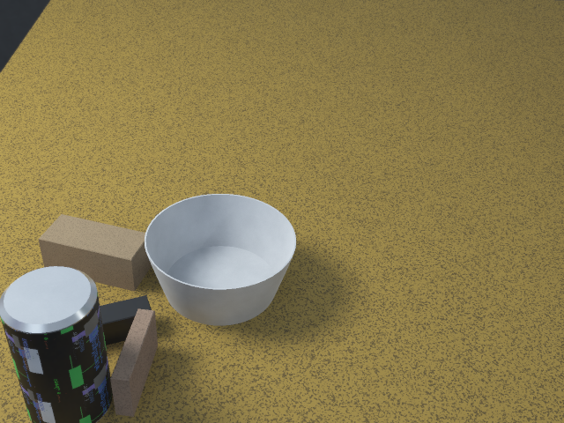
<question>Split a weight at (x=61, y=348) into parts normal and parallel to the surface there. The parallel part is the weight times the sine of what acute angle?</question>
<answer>90 deg</answer>
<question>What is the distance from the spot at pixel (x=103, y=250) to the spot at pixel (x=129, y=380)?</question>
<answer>6.4 inches</answer>
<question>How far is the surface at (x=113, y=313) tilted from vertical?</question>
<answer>90 deg</answer>
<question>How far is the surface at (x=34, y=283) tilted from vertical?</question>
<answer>90 deg</answer>
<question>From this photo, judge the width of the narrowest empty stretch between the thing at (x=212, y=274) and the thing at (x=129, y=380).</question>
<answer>1.1 inches</answer>
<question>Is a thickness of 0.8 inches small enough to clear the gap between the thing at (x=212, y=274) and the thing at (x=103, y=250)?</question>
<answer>No</answer>
